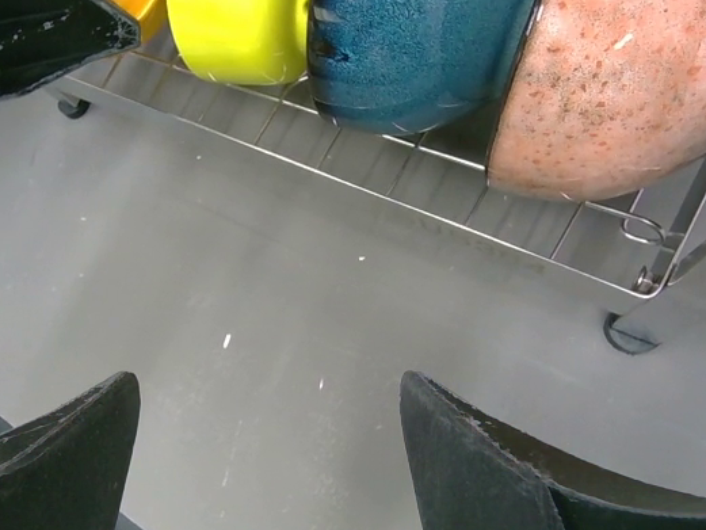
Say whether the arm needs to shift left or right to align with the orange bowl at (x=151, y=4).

Hmm, left.

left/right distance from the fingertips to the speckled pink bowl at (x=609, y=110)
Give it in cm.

I'd say 9.0 cm to the right.

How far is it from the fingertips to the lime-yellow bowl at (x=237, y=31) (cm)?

15.7 cm away.

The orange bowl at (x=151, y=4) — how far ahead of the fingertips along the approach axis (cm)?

21.1 cm more.

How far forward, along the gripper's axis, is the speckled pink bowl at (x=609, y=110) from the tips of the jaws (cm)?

About 4.9 cm, forward only.

